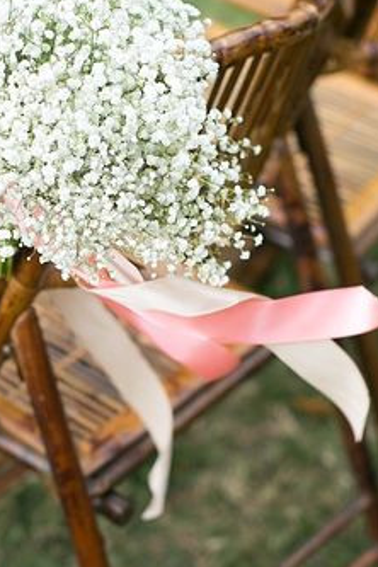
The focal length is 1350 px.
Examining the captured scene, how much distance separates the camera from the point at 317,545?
2270 mm

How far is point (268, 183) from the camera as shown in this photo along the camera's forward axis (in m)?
2.21

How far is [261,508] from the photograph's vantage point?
8.98 feet

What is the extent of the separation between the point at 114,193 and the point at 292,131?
815 millimetres

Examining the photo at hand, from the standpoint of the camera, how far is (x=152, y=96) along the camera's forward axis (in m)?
1.40

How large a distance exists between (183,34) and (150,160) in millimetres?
165

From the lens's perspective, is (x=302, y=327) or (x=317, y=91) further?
(x=317, y=91)

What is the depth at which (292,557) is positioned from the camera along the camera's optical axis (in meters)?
2.24

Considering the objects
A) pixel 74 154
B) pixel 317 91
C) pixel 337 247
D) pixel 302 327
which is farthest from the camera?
pixel 317 91

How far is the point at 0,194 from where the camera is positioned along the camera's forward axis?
1.45m

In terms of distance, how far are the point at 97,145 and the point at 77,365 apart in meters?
0.81

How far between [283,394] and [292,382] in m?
0.05

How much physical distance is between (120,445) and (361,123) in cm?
98

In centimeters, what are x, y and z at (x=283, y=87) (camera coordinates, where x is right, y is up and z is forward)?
(12, 26, 178)

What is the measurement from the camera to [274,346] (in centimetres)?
183

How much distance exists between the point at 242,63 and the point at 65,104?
0.91 ft

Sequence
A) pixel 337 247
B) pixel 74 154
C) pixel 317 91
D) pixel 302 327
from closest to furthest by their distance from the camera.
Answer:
1. pixel 74 154
2. pixel 302 327
3. pixel 337 247
4. pixel 317 91

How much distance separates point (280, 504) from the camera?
2748 mm

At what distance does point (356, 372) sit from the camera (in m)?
1.86

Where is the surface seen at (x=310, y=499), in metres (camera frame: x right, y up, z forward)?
(0.25, -0.44, 2.76)

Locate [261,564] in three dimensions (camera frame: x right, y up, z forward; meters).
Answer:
(0.14, -0.54, 2.62)

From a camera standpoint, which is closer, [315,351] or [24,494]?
[315,351]
